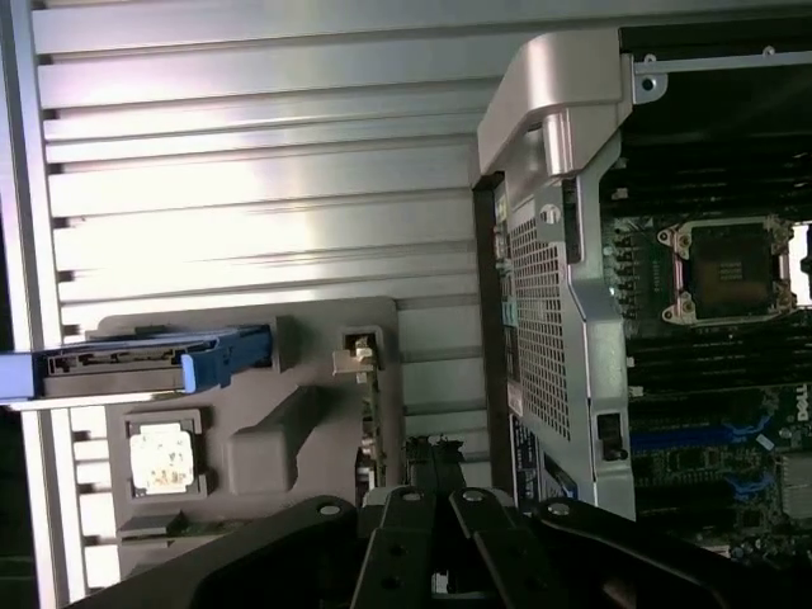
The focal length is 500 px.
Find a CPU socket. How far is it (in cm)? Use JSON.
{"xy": [731, 263], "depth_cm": 35.4}
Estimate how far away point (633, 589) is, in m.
0.088
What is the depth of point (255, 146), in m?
0.367
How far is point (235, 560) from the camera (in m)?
0.083
